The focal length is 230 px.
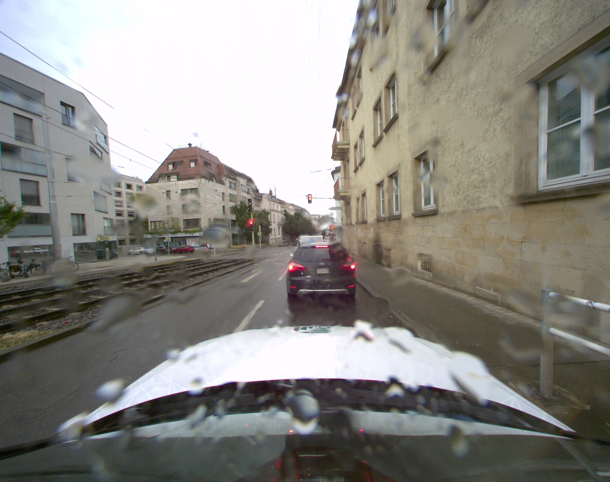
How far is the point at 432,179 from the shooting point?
22.1 feet

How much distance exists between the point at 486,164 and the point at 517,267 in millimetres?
1985

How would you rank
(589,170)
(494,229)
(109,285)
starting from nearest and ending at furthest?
(589,170)
(494,229)
(109,285)

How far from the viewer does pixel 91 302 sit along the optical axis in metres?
6.19

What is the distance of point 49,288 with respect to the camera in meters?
9.15

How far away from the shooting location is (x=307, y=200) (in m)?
24.4

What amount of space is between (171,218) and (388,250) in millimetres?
50755

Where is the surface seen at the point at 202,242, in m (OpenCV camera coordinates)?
(-22.81, 0.60, 48.84)

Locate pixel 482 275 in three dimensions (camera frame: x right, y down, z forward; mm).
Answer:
(3534, 713, 4655)

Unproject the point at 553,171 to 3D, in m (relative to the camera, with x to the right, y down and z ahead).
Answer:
(3.91, -1.07, 3.66)

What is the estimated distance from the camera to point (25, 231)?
20717 millimetres

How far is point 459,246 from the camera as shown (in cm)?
534

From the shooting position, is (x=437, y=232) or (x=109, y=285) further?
(x=109, y=285)

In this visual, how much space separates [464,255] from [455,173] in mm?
1924

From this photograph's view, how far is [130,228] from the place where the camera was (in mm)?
68831

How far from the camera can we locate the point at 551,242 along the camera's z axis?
331 centimetres

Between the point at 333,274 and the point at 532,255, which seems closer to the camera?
the point at 532,255

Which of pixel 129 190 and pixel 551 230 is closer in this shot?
pixel 551 230

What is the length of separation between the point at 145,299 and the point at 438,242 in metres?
7.83

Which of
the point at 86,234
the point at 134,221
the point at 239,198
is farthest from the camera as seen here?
the point at 134,221

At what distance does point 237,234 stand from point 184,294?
5560cm

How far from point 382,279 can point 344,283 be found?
2.64 metres

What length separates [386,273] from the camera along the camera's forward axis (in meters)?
8.93
